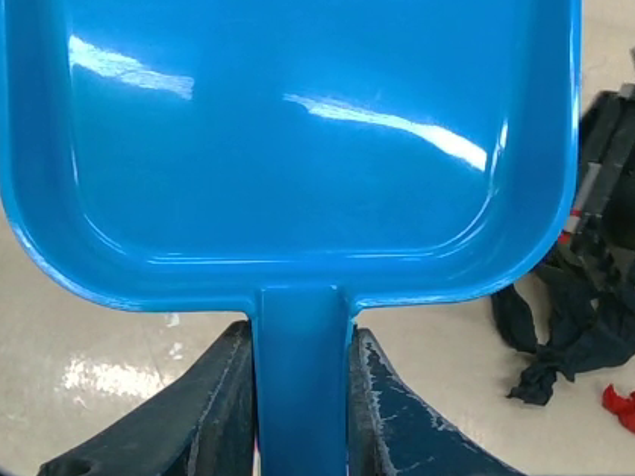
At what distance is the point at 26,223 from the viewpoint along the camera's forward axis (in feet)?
0.415

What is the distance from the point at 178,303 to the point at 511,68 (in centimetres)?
9.1

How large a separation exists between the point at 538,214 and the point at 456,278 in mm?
22

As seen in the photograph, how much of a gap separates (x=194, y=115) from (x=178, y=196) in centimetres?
1.8

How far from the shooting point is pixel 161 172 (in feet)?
0.470

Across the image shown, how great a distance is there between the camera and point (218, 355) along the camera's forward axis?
12.0 centimetres

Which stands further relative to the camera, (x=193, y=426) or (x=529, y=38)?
(x=529, y=38)

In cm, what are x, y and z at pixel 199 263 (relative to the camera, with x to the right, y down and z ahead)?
(-2.6, 0.6, 14.6)

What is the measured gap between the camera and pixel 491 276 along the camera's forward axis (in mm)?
135

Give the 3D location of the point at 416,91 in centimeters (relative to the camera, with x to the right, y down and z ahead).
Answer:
(2.2, -3.3, 14.7)

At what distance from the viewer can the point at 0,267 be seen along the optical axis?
41.6 centimetres

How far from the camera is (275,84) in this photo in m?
0.144

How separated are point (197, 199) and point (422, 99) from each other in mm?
55

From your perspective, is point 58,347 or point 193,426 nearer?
point 193,426

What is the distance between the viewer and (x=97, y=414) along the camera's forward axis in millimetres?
393

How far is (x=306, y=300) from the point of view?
0.436ft

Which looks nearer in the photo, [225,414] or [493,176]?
[225,414]
